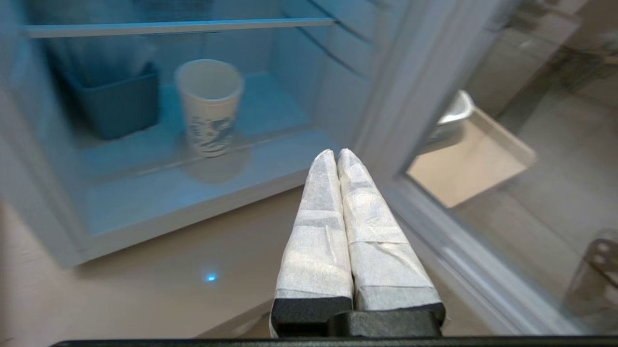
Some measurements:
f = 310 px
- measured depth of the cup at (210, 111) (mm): 337
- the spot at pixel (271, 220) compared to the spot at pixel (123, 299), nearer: spot at pixel (123, 299)
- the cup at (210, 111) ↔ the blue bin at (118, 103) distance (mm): 117
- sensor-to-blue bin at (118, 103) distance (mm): 359
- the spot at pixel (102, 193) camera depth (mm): 341
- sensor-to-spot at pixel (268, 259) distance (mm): 391
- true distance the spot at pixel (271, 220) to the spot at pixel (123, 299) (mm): 188
